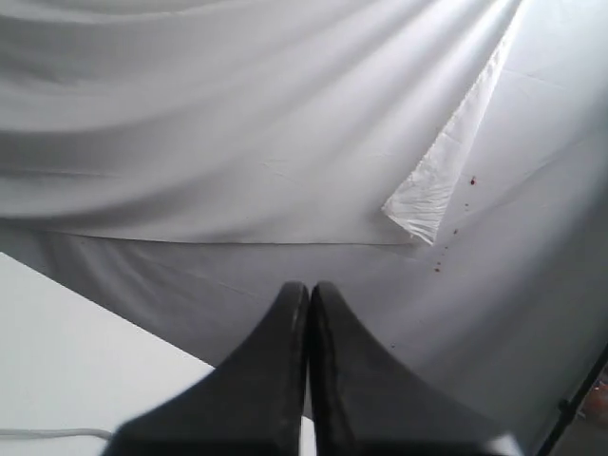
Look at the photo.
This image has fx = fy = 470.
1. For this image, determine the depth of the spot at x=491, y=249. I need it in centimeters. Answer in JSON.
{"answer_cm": 118.0}
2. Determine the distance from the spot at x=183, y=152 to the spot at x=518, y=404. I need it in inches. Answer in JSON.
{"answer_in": 44.4}
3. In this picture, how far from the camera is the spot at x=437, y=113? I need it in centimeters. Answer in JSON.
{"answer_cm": 110.2}
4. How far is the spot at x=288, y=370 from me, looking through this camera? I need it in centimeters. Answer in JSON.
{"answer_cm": 7.5}
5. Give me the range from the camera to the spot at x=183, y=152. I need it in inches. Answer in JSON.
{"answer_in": 51.4}
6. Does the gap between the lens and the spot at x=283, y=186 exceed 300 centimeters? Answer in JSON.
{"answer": false}
